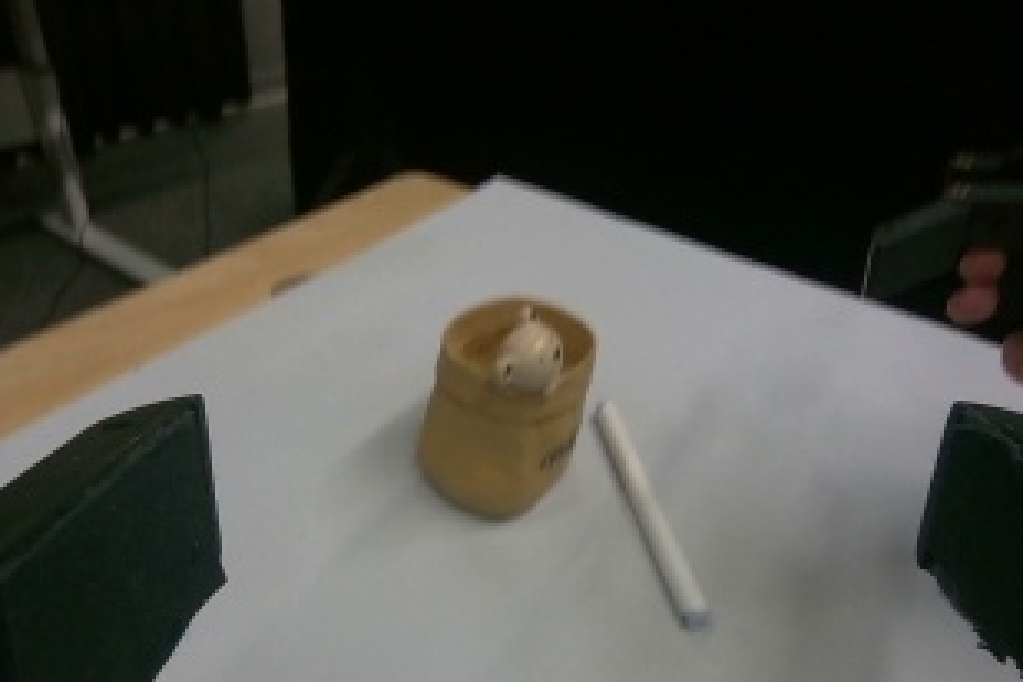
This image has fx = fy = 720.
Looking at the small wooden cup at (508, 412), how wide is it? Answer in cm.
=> Around 7.1 centimeters, I'd say.
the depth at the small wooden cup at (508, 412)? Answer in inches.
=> Close to 12.2 inches.
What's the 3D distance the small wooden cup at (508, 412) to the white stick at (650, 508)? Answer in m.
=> The distance is about 0.093 meters.
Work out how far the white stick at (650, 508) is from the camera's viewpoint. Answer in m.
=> It's roughly 0.349 meters from the lens.
